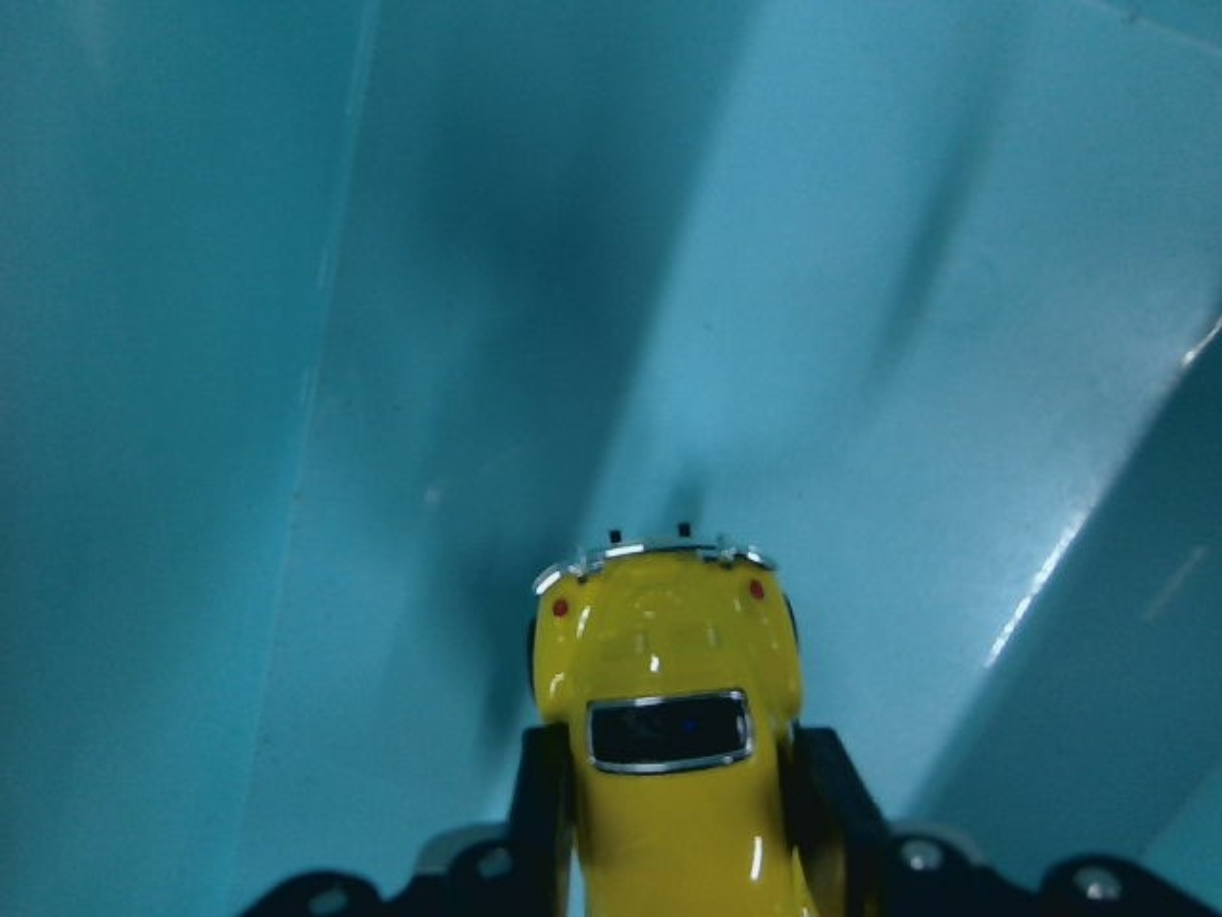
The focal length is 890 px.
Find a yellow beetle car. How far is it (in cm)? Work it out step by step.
Position in the image: (663, 640)
Endpoints: (568, 729), (795, 718)
Span in the image = √((795 - 568)² + (729 - 718)²) = 227 px
Physical span ≈ 3.6 cm
Depth = focal length × physical span / span in the image = 890 × 3.6 / 227 = 14.1 cm
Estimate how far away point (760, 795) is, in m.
0.133
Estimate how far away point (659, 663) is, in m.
0.136
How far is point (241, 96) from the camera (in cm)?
12.0
